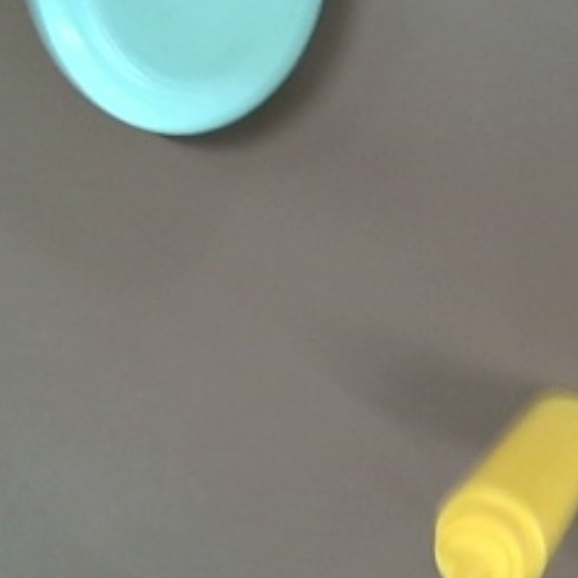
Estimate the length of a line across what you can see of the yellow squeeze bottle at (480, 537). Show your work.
Real size ≈ 4.5 cm
Edge pixels: (438, 524), (548, 558)
Apparent size = √((548 − 438)² + (558 − 524)²) = 115 px
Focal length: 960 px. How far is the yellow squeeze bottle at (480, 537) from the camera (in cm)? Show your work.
Depth = focal length × real size / apparent size = 960 × 4.5 / 115 = 37.6 cm
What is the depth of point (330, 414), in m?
0.577
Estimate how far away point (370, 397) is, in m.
0.560
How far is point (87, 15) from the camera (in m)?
0.573
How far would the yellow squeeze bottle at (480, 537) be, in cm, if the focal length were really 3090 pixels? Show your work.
Depth = focal length × real size / apparent size = 3090 × 4.5 / 115 = 120.9 cm
